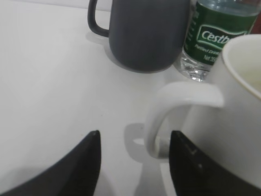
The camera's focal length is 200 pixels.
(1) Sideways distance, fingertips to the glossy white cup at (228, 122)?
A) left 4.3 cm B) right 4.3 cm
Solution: B) right 4.3 cm
